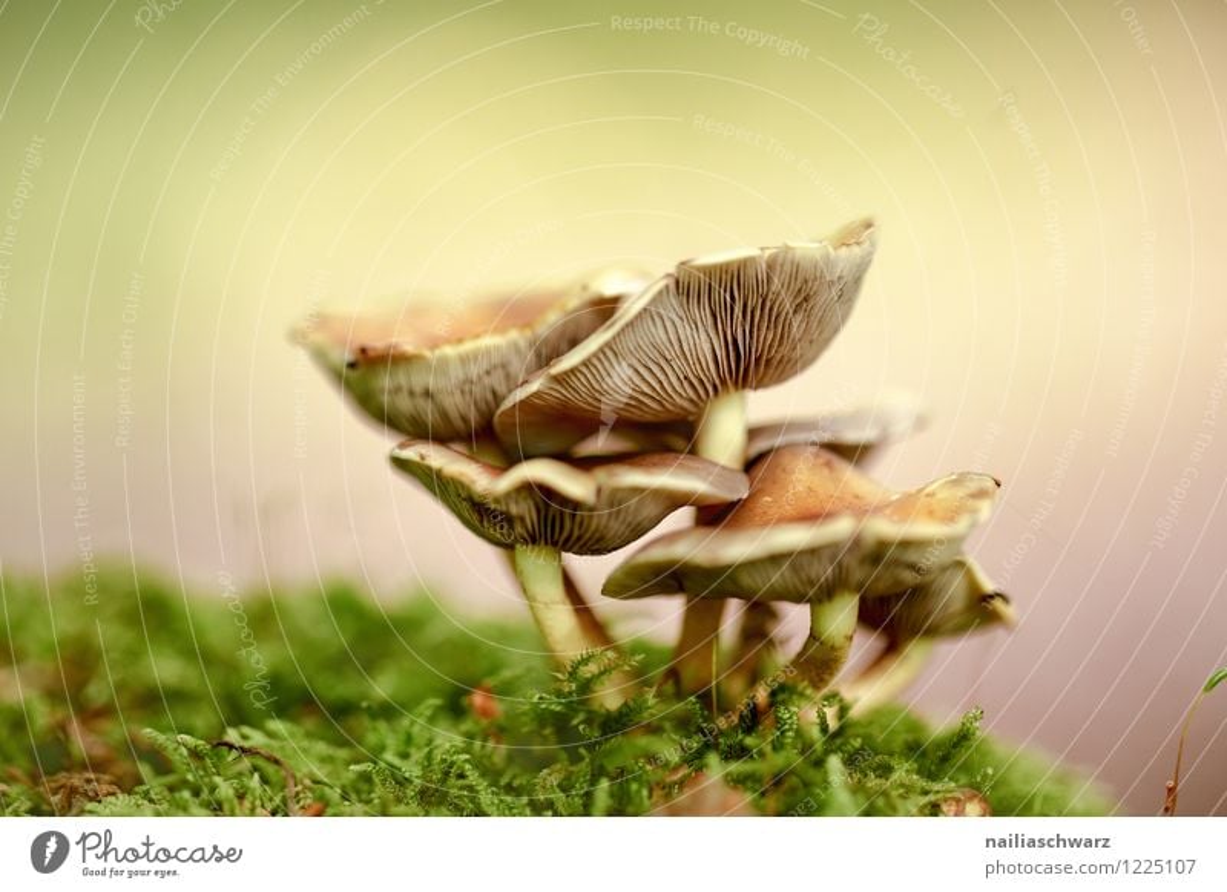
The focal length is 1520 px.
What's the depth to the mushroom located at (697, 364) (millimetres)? 168 millimetres from the camera.
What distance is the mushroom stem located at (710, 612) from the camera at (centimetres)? I'd estimate 17.5 centimetres.
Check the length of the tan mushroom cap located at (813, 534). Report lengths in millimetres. Somewhere around 41 millimetres.
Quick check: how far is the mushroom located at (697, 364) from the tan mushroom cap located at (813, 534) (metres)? Approximately 0.024 metres.
